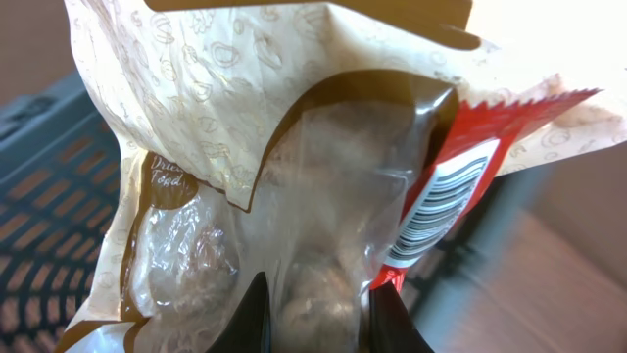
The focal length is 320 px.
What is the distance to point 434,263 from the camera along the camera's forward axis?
0.222 m

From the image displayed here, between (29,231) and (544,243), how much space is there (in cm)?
67.4

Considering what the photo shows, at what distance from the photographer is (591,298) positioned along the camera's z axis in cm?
50.3

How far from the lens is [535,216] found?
1.779 ft

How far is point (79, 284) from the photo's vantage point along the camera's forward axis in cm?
33.1

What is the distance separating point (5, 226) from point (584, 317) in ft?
2.374

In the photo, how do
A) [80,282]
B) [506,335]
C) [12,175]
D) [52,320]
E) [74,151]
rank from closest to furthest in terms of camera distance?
[12,175] < [74,151] < [52,320] < [80,282] < [506,335]

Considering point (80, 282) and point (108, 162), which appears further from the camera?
point (80, 282)

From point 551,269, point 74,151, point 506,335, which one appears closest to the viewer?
point 74,151

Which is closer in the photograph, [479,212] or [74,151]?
[479,212]

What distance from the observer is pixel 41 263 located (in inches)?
11.19

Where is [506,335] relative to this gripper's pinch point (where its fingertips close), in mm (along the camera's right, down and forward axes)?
(283, 199, 370)

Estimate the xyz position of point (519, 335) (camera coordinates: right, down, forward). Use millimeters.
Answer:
(304, 235, 468)

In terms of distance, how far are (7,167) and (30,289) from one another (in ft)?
0.464

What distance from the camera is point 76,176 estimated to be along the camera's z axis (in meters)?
0.260

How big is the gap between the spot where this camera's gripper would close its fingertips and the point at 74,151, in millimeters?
243

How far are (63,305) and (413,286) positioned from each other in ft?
1.099

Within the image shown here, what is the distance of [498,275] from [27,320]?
1.921 feet

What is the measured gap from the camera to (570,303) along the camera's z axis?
0.496 m

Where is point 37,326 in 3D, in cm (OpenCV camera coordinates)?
(-25.3, 13.5, 28.7)

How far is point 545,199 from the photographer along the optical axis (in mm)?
520

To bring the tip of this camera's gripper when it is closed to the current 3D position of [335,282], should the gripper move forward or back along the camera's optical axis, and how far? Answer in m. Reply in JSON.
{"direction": "back", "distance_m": 0.026}

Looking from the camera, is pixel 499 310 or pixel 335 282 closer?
pixel 335 282

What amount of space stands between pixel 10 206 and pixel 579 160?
2.062ft

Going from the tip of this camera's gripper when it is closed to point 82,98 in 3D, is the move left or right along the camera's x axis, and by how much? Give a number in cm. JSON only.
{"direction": "left", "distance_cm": 16.2}

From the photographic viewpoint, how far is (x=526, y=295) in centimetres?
49.1

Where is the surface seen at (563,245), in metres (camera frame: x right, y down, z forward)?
(0.419, 0.114, 0.530)
